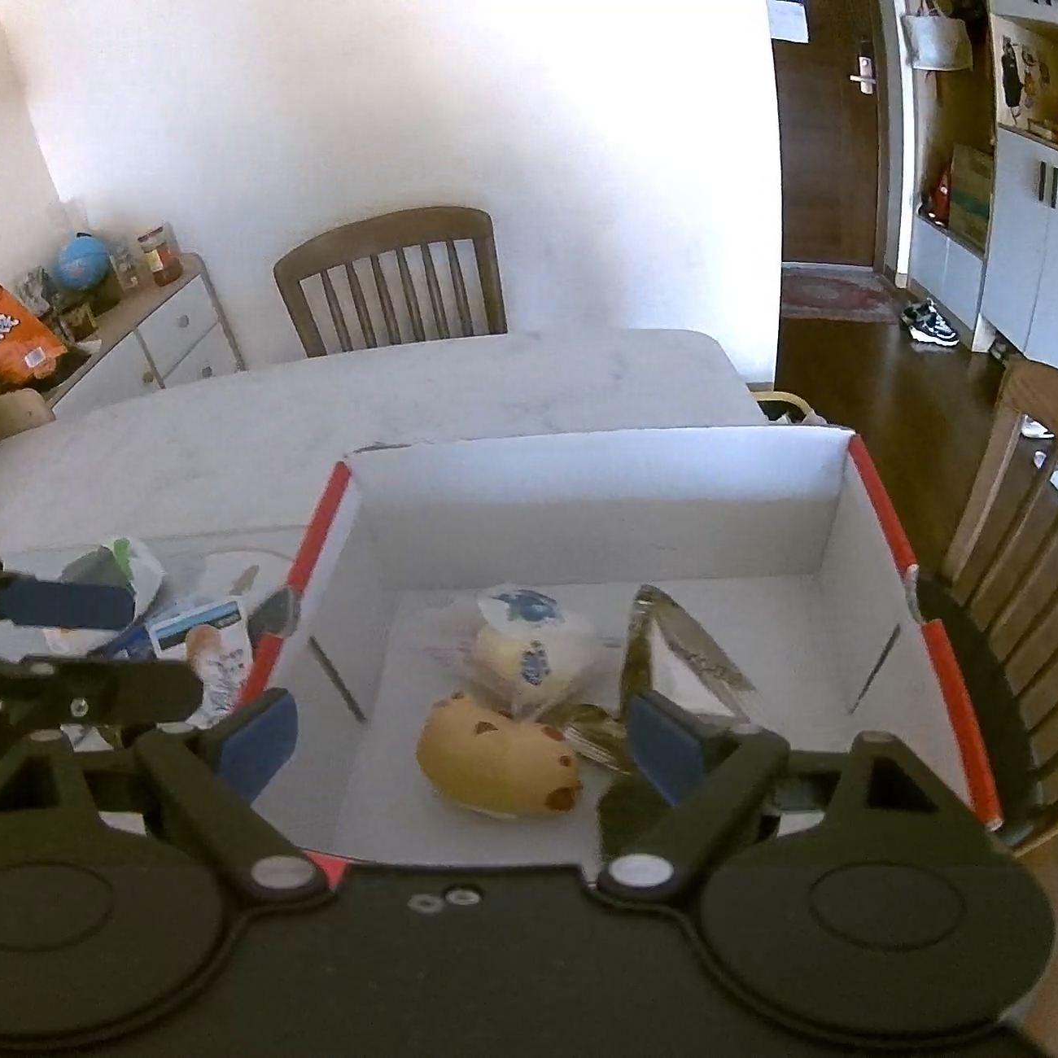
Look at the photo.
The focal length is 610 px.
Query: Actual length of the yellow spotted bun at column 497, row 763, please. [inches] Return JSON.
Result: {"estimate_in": 3.0}
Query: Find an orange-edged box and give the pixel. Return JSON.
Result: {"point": [885, 521]}
